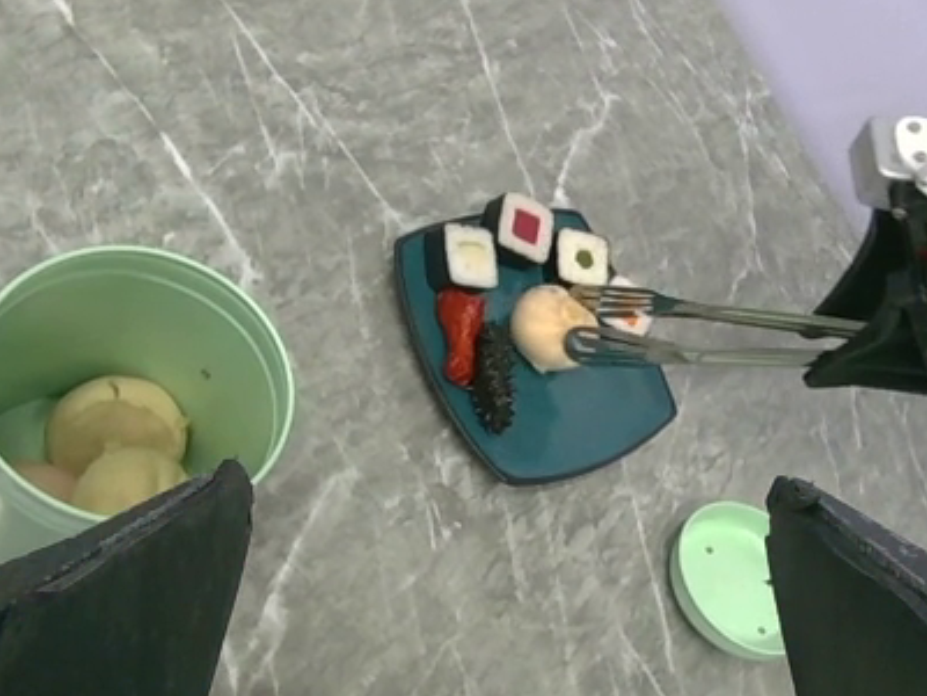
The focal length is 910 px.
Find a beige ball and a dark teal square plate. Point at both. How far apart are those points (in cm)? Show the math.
Beige ball: at (114, 414), depth: about 38.5 cm
Dark teal square plate: at (582, 416), depth: about 60.4 cm
Difference in the image plane: about 20.9 cm
Depth difference = 60.4 - 38.5 = 21.9 cm
Distance = sqrt(difference in the image plane^2 + depth difference^2) = sqrt(20.9^2 + 21.9^2) = 30.3 cm
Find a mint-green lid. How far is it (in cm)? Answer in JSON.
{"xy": [721, 576], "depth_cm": 62.7}
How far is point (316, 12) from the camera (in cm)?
62.7
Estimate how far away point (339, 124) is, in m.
0.60
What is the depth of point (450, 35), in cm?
69.7
